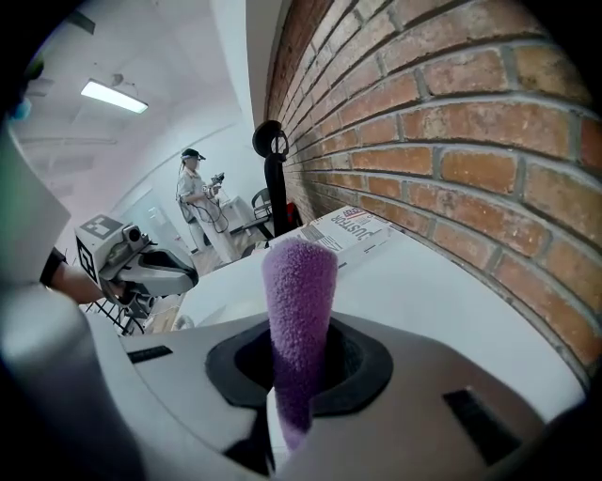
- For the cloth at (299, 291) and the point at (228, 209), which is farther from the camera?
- The point at (228, 209)
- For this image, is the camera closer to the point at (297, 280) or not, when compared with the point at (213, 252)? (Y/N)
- Y
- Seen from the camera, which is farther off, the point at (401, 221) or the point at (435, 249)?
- The point at (401, 221)
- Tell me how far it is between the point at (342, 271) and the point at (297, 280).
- 21.1 centimeters
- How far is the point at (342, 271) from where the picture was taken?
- 25.9 centimeters
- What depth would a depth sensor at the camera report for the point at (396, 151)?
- 21.2 centimeters
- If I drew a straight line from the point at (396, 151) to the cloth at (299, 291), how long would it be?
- 29.7 centimeters
